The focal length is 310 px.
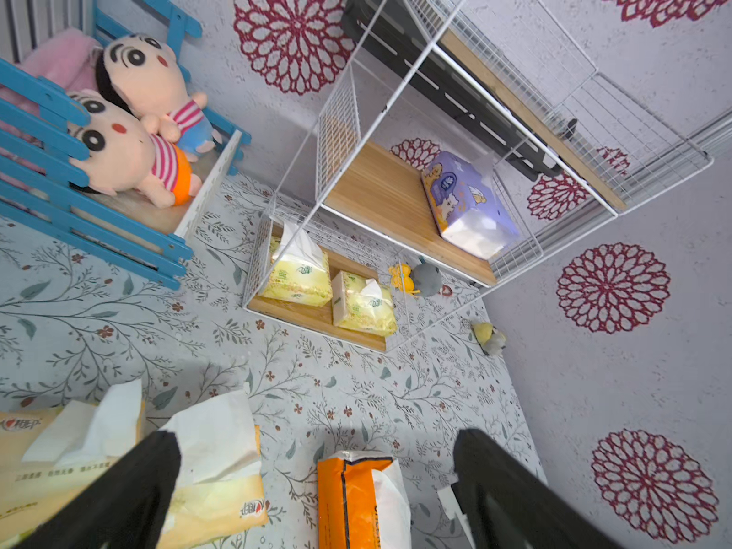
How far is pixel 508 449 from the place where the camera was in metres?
0.706

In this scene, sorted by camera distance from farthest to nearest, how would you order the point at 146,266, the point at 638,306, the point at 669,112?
the point at 638,306 > the point at 669,112 > the point at 146,266

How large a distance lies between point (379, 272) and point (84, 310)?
1.809ft

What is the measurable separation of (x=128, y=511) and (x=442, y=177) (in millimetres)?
484

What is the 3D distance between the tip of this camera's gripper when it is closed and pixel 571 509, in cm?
6.0

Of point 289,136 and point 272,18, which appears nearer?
point 272,18

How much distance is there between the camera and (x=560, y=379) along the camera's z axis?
86.2 centimetres

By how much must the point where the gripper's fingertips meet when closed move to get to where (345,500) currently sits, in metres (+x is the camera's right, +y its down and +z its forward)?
(-0.013, 0.204, 0.275)

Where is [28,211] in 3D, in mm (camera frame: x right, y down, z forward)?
(-419, -74, 327)

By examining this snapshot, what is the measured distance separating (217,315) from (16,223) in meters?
0.268

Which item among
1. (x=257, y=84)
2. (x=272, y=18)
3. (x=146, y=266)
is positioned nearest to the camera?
(x=146, y=266)

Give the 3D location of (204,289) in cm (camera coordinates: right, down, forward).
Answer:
(-25.1, 2.2, 44.7)

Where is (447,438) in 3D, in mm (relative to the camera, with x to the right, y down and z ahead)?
(149, 290, 611)

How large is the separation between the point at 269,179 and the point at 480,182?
472 mm

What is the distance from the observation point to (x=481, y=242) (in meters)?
0.459

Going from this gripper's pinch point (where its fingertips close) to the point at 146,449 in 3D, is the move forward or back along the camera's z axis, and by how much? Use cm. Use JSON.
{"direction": "back", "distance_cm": 2.2}

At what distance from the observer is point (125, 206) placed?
36.7 cm

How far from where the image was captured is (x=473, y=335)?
2.810 feet

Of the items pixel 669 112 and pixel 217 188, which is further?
pixel 669 112

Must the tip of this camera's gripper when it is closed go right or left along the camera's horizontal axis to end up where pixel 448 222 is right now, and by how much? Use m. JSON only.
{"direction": "right", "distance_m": 0.121}

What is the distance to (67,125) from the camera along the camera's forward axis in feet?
0.950

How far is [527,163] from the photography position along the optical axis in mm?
647

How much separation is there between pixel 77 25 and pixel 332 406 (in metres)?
0.662

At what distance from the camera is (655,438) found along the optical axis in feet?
2.308

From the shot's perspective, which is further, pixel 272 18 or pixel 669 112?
pixel 669 112

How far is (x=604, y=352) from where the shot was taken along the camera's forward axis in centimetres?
80.8

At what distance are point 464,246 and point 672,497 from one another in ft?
2.099
